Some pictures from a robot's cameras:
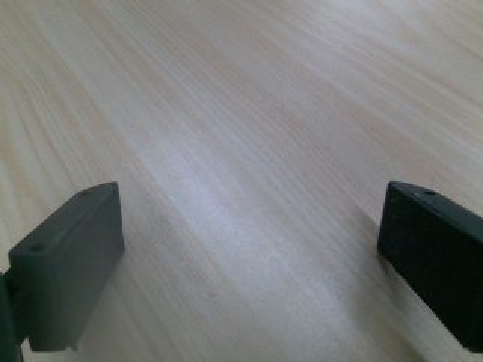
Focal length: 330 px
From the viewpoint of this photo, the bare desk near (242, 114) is 12.9 centimetres away.
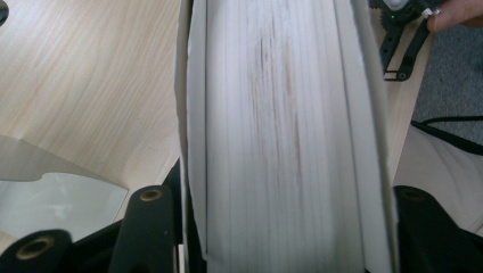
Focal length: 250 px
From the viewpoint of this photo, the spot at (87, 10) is 30.6 centimetres away.
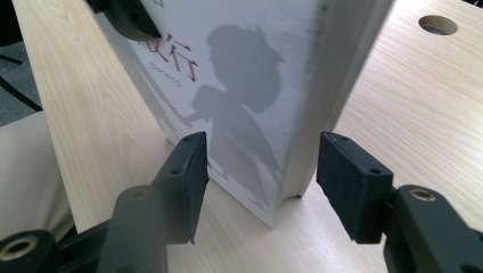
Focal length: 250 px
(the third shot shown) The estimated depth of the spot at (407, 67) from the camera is 31.0 centimetres.
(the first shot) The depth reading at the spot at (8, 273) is 5.7 centimetres.
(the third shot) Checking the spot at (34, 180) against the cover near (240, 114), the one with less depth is the cover near (240, 114).
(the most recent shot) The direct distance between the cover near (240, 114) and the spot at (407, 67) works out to 28.5 centimetres.
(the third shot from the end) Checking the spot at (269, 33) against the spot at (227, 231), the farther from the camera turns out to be the spot at (269, 33).
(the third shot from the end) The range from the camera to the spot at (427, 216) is 7.5 centimetres.
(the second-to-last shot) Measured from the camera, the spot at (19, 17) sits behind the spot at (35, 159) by 4.4 centimetres.
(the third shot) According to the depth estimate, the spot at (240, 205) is 22.6 centimetres from the camera.
